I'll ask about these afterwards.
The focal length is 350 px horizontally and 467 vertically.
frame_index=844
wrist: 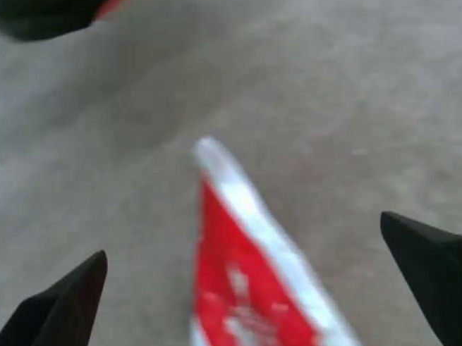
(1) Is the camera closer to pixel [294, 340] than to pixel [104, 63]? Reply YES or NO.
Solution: YES.
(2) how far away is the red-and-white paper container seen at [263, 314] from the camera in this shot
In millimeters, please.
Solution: Around 175 millimeters.
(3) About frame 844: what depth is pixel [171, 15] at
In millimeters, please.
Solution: 458 millimeters or so.
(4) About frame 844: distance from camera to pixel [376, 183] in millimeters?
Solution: 295 millimeters, roughly.
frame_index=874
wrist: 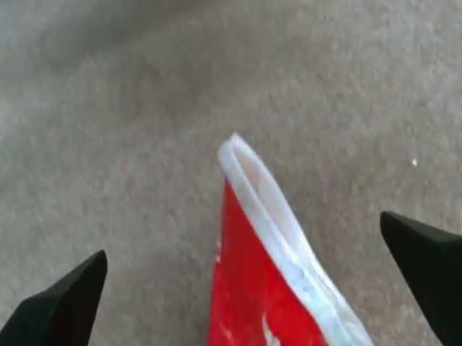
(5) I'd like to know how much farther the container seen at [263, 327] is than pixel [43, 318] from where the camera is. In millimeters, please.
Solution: It's 52 millimeters deeper.
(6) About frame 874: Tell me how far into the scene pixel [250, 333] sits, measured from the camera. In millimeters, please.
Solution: 145 millimeters or so.
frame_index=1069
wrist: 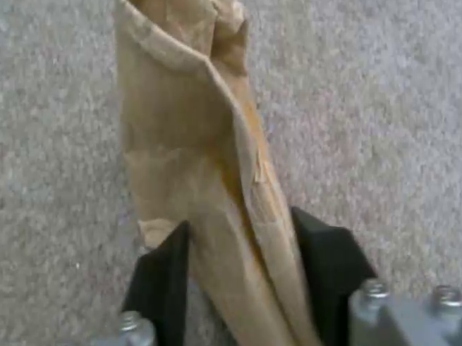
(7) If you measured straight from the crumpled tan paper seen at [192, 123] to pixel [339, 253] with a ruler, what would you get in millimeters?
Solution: That's roughly 49 millimeters.
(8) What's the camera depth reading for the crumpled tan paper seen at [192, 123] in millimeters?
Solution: Close to 101 millimeters.
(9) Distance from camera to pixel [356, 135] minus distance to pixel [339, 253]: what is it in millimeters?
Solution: 88 millimeters, approximately.
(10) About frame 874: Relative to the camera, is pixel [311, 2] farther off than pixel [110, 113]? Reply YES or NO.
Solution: YES.
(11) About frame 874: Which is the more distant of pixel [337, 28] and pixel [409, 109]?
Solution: Farther: pixel [337, 28]
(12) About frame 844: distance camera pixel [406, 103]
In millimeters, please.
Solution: Around 347 millimeters.
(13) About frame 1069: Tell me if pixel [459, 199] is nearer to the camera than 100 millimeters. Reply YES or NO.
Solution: NO.
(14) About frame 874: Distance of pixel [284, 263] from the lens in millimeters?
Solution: 127 millimeters, roughly.
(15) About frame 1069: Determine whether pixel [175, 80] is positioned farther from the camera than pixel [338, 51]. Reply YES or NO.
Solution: NO.
